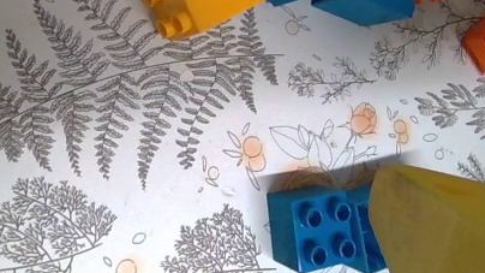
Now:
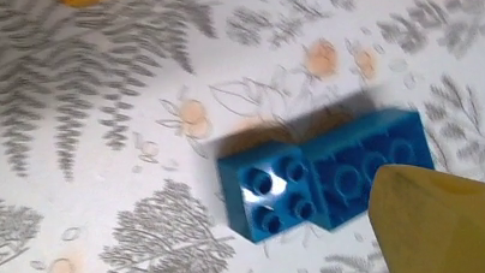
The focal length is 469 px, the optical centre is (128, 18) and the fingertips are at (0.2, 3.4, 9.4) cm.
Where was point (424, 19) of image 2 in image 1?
[455, 100]
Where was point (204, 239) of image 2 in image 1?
[250, 266]
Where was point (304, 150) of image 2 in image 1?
[348, 195]
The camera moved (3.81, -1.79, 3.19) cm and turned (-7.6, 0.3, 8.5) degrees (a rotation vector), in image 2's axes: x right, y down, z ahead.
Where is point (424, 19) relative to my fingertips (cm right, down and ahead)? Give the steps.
Same point in image 1: (455, 100)
Lens distortion: small
Without the rotation = (455, 100) rotated by (7.6, -0.3, -8.5) degrees = (453, -11)
Parallax in y = -11 - 19 = -30 px
Pixels from centre = -11 - 18 = -29 px
Depth = (focal length * move down - pixels from centre * move ahead) / parallax = (469 * (-1.79) - (-29) * 3.19) / (-30) = (-839.51 - (-92.51)) / (-30) = -747 / (-30) = 24.9 cm
Right of the camera ≈ 15.9 cm
Down from the camera ≈ 0.1 cm
Offset = (right, down, depth) - fingertips = (15.9, 0.1, 24.9) - (0.2, 3.4, 9.4) = (15.7, -3.3, 15.5) cm
Between the fingers? no
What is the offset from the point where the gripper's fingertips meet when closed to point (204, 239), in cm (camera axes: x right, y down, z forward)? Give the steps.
Same point in image 1: (250, 266)
Lens distortion: small
Without the rotation = (250, 266) rotated by (7.6, -0.3, -8.5) degrees = (270, 172)
Parallax in y = 172 - 239 = -67 px
Pixels from centre = 172 - 18 = 154 px
Depth = (focal length * move down - pixels from centre * move ahead) / parallax = (469 * (-1.79) - 154 * 3.19) / (-67) = (-839.51 - 491.26) / (-67) = -1330.77 / (-67) = 19.9 cm
Right of the camera = (x - centre x) * depth / focal length = (204 - 128) * 19.9 / 469 = 3.2 cm
Down from the camera = (y - centre y) * depth / focal length = (239 - 18) * 19.9 / 469 = 9.4 cm
Offset = (right, down, depth) - fingertips = (3.2, 9.4, 19.9) - (0.2, 3.4, 9.4) = (3.0, 6.0, 10.5) cm
Between the fingers? no
